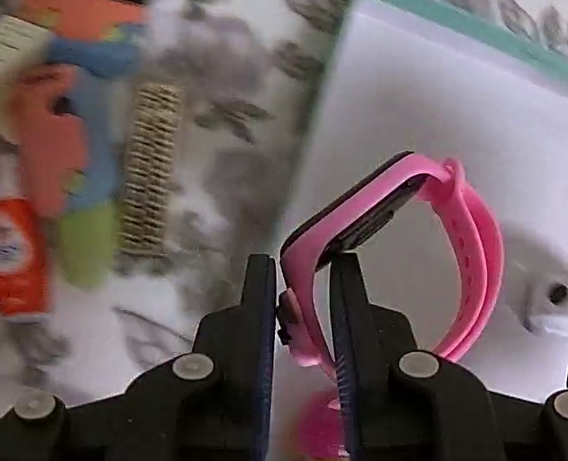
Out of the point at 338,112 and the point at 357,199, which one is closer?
the point at 357,199

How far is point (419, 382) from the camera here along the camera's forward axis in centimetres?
7.7

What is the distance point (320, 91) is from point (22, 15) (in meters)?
0.158

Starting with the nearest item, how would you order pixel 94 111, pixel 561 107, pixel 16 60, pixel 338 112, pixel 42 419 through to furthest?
pixel 42 419, pixel 16 60, pixel 94 111, pixel 338 112, pixel 561 107

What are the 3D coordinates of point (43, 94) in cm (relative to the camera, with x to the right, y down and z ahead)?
(-11.1, -5.8, 20.9)

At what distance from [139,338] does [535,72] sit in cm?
25.7

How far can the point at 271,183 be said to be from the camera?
0.240 meters

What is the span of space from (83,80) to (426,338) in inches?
7.96

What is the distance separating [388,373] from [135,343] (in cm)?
15.9

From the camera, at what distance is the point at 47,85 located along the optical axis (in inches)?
8.27

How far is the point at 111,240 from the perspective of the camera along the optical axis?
0.700 feet

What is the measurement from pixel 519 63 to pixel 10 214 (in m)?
0.279

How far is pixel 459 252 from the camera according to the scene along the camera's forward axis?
126 mm

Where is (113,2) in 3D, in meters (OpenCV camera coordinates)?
(-0.087, -0.110, 0.224)

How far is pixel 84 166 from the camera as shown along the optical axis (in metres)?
0.209

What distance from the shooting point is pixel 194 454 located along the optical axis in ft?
0.238

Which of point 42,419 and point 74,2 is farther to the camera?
point 74,2

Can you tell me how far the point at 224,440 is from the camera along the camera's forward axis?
0.240 ft

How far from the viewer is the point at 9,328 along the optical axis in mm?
208

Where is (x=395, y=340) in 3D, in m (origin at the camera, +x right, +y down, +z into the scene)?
(0.020, 0.021, 0.092)

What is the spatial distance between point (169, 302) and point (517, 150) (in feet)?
0.658

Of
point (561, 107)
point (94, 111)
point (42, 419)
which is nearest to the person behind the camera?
point (42, 419)

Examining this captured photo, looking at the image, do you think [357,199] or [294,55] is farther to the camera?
[294,55]
